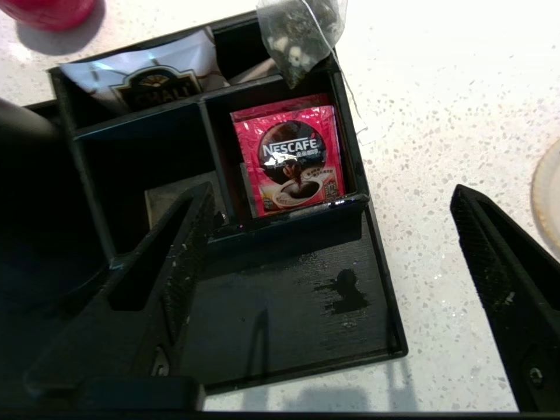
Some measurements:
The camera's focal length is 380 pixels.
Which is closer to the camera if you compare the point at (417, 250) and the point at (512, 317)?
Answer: the point at (512, 317)
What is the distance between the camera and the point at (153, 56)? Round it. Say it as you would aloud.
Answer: eight inches
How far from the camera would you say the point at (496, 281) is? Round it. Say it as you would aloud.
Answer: four inches
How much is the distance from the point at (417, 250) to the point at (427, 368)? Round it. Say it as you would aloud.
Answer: three inches
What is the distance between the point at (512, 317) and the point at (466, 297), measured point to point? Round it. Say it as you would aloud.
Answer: eight inches
